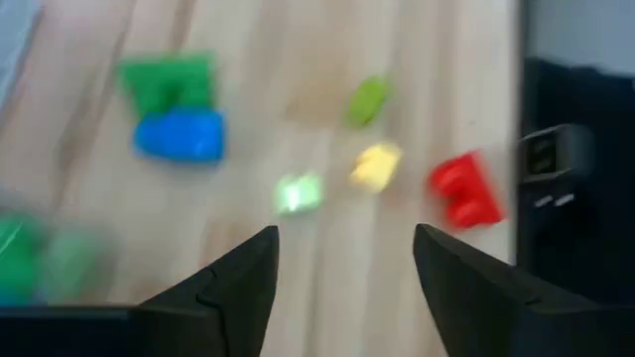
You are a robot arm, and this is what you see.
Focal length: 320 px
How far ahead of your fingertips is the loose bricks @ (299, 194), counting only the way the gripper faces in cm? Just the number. 11.8
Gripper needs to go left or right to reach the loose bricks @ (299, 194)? left
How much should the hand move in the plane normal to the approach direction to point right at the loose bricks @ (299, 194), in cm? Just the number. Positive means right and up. -2.6, -3.3
